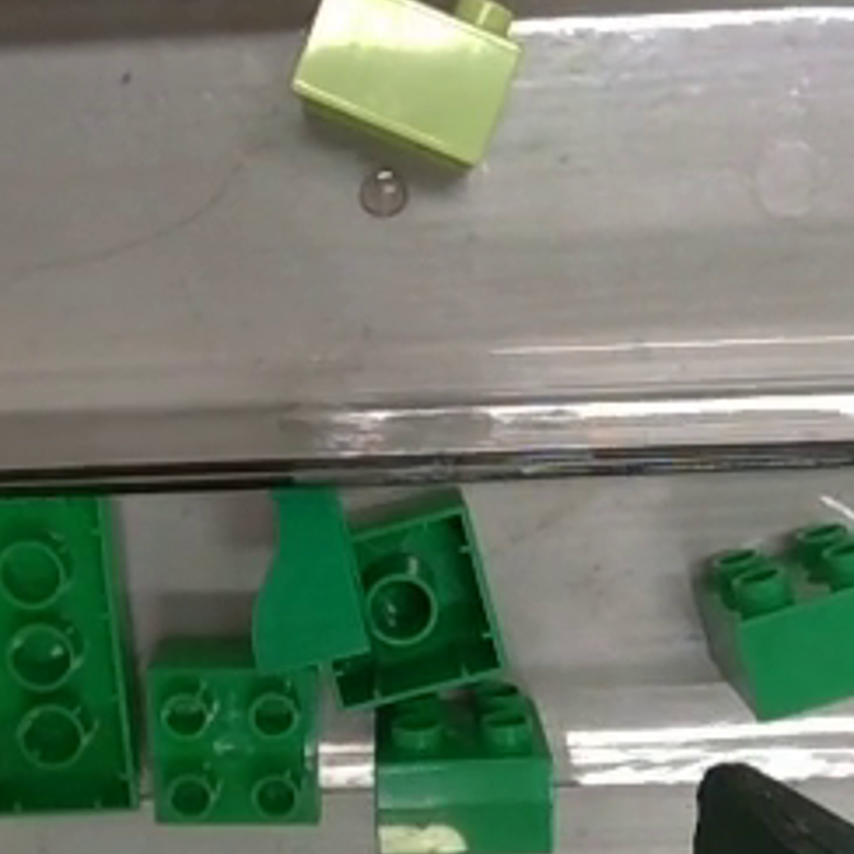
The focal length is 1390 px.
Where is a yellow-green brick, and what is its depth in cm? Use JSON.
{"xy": [393, 68], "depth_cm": 21.0}
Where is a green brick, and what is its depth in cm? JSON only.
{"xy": [36, 586], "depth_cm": 26.0}
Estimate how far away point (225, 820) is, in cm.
26.0
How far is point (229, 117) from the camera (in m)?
0.244
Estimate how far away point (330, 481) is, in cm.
20.4
